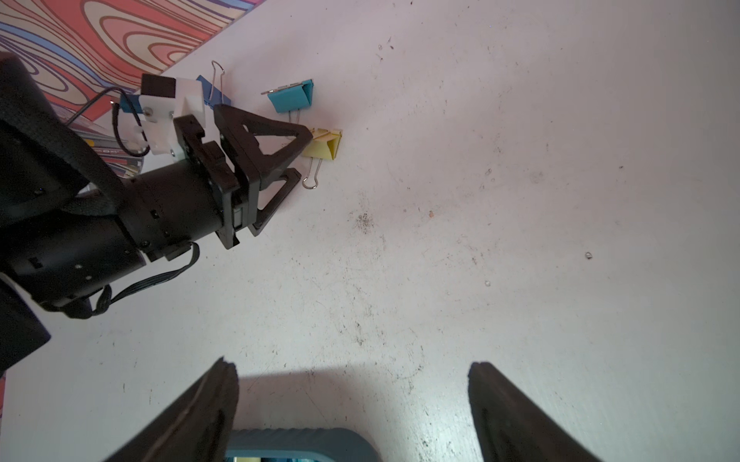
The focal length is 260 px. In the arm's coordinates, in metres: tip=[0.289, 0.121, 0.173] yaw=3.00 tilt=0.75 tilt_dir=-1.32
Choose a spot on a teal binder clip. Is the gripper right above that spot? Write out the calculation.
Teal binder clip: pixel (291, 97)
Spot straight below the gripper: (417, 326)
Error right in the image: about -0.139 m
Error up in the image: about 0.248 m
Image right, in the arm's axes = (cos(yaw), sin(yaw)) = (cos(3.00), sin(3.00)) = (-0.990, 0.141)
Image up, in the arm's axes = (-sin(yaw), cos(yaw)) = (-0.141, -0.990)
Move = error right * image right + error up * image up = -0.139 * (-0.990, 0.141) + 0.248 * (-0.141, -0.990) = (0.103, -0.265) m
Target = tip + move = (0.289, 0.121) + (0.103, -0.265) = (0.392, -0.144) m
Distance to move = sqrt(0.103^2 + (-0.265)^2) = 0.284 m
Lined up (within 0.02 m)? 0.284 >= 0.02, so no
